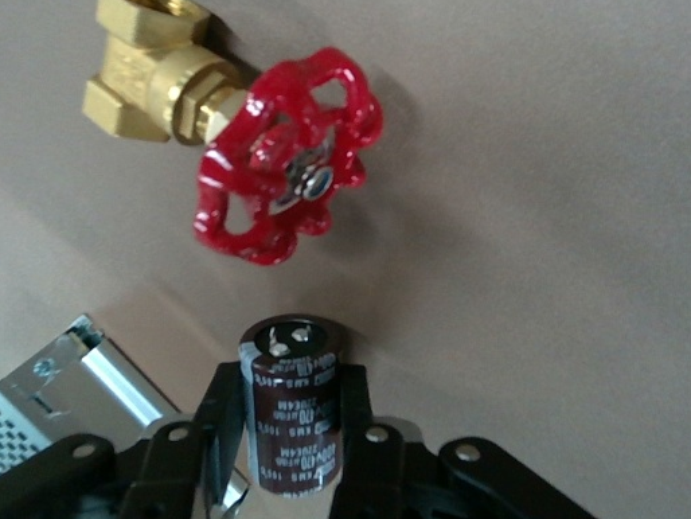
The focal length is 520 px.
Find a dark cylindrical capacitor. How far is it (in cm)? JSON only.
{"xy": [293, 404], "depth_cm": 14.3}
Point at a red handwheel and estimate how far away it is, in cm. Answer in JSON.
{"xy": [272, 156], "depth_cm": 9.8}
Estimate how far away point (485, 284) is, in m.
0.14
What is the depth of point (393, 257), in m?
0.15
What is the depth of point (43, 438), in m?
0.17
